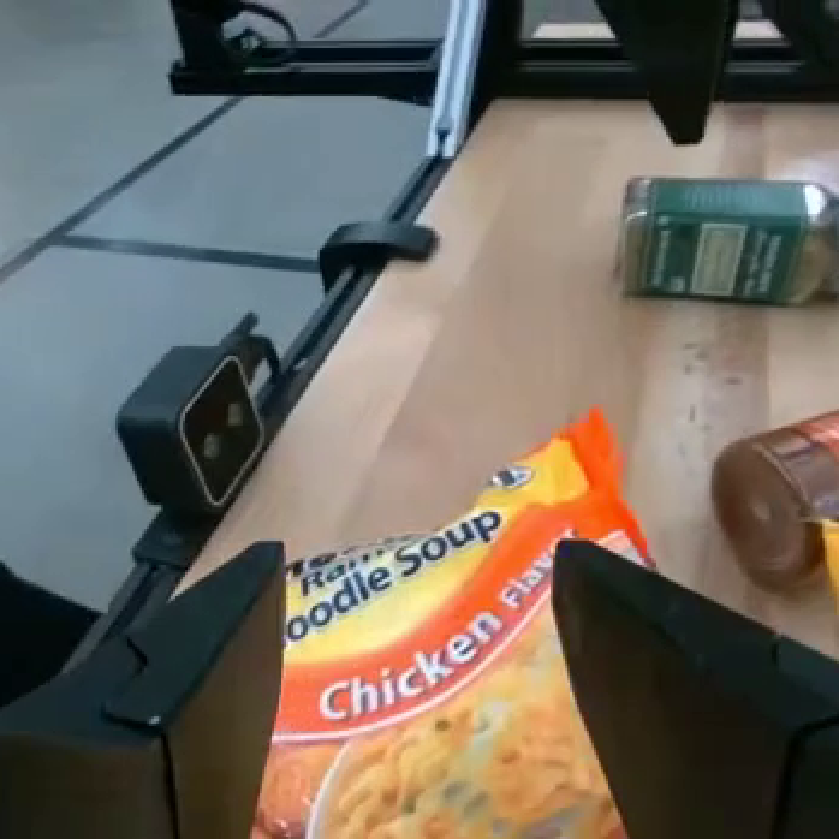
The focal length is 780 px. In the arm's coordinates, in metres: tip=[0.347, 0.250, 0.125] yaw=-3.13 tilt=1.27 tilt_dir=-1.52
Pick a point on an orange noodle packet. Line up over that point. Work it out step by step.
Orange noodle packet: at (448, 698)
Spot straight below the gripper: (451, 832)
Error right in the picture ≈ 0.002 m
Error up in the picture ≈ 0.023 m
Picture right, in the arm's axes = (cos(yaw), sin(yaw)) = (cos(-3.13), sin(-3.13)) = (-1.000, -0.012)
Picture up, in the arm's axes = (-sin(yaw), cos(yaw)) = (0.012, -1.000)
Move = error right × picture right + error up × picture up = 0.002 × (-1.000, -0.012) + 0.023 × (0.012, -1.000) = (-0.002, -0.023) m
Target = tip + move = (0.347, 0.250) + (-0.002, -0.023) = (0.345, 0.227) m
Distance to move = √((-0.002)² + (-0.023)²) = 0.023 m
Already lined up (within 0.02 m)? 0.023 ≥ 0.02, so no
